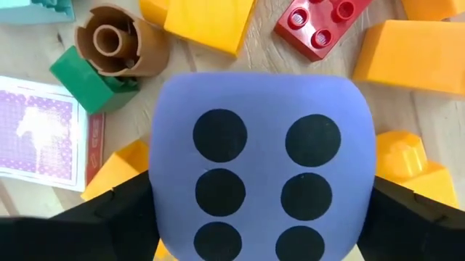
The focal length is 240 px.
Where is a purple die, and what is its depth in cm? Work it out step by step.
Pixel: (262, 153)
Opposite edges: (150, 166), (374, 166)
Apparent size = 374 - 150 = 224 px
Real size ≈ 7.2 cm
Depth = focal length · real size / apparent size = 240 · 7.2 / 224 = 7.7 cm
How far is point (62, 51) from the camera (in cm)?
15.3
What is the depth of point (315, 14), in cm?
12.2
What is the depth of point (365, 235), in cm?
8.3
